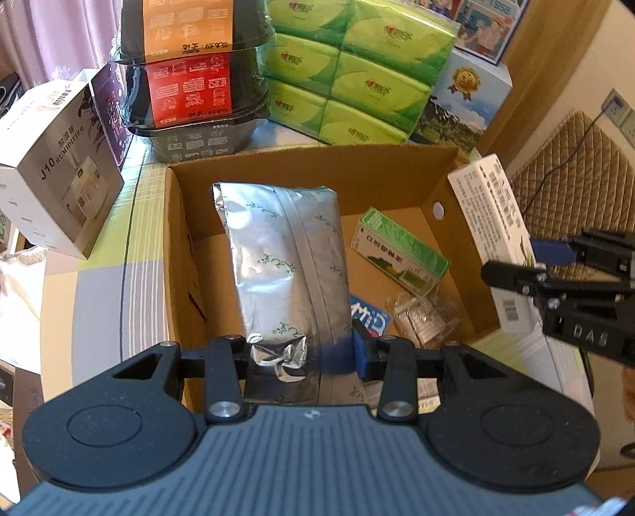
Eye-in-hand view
range to the point at (352, 326) = 132 mm
farther item, the point at (300, 285) vs the point at (374, 238) = the point at (374, 238)
foreground pick, the point at (435, 55) vs the point at (120, 177) = the point at (435, 55)
the point at (155, 50)/the point at (283, 373) closer to camera = the point at (283, 373)
d(the point at (435, 55), the point at (352, 326)) = 330 mm
